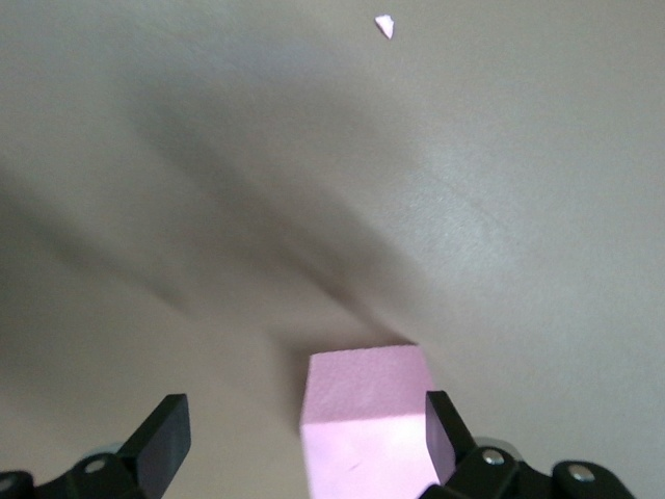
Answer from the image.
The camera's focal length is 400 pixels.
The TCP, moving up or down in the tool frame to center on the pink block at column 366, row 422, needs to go 12 millimeters down.
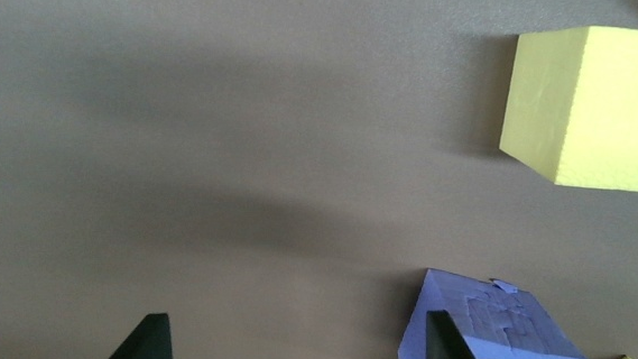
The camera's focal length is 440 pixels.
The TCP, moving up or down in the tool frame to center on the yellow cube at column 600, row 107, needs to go 79 millimeters up.
